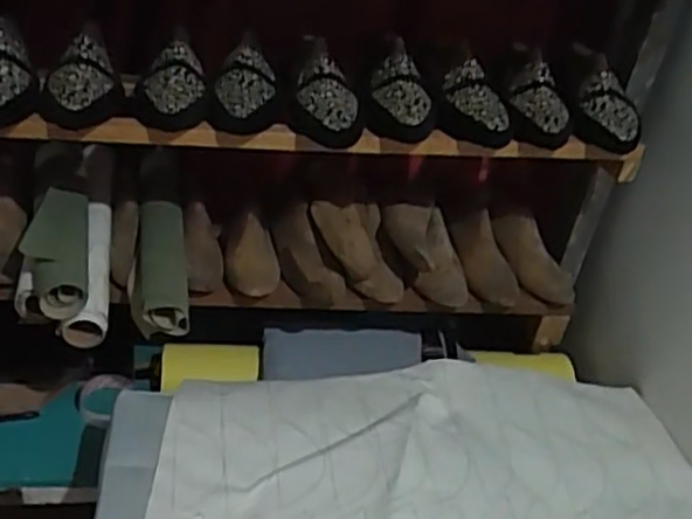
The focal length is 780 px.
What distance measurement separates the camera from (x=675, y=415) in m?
1.034

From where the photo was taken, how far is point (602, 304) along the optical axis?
3.975 feet

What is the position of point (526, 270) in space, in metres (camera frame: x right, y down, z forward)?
(0.270, 0.016, 1.191)

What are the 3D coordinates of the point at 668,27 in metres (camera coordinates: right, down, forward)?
(0.421, -0.305, 1.041)

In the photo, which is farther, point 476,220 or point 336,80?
point 476,220

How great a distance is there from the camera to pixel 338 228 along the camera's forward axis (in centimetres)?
106.9

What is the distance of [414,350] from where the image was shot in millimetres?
1204

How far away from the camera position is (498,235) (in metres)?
1.233

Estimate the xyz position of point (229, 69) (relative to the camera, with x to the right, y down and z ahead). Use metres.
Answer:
(-0.138, -0.226, 0.911)

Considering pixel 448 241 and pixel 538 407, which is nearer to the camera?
pixel 538 407

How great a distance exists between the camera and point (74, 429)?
1.046 meters

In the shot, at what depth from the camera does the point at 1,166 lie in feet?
3.510

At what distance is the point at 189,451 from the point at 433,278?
0.440m

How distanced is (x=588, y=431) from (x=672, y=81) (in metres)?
0.476

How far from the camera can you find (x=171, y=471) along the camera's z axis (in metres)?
0.833

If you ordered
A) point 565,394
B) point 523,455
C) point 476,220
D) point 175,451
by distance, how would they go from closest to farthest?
point 175,451, point 523,455, point 565,394, point 476,220

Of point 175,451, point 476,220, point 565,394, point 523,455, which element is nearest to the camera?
point 175,451

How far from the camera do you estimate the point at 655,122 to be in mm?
1098

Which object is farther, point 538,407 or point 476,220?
point 476,220

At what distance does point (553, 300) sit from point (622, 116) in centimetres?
28.7

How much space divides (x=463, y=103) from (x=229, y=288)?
1.245 ft

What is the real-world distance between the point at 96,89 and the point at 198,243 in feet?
0.899

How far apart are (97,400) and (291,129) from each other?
48.1cm
